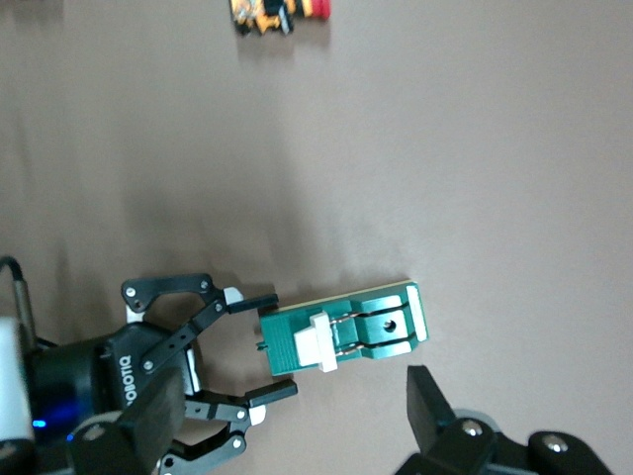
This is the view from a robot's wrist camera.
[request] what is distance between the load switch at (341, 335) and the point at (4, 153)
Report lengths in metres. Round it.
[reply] 0.31
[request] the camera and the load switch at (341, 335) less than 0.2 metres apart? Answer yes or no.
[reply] No.
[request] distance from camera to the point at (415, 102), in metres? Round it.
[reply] 0.31
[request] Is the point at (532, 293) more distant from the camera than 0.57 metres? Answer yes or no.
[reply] No.
